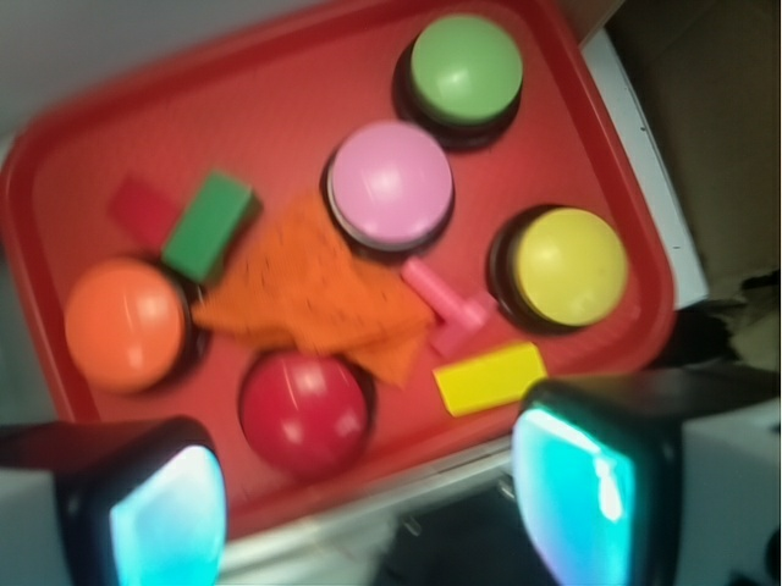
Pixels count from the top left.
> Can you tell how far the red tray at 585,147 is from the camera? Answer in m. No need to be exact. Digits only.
0.27
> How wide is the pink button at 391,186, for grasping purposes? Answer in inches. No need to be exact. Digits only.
3
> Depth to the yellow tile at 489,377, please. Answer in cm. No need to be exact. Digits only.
25
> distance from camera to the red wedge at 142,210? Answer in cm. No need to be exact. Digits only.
25
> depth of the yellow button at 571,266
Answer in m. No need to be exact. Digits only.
0.24
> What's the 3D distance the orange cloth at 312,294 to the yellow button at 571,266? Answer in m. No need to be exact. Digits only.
0.15
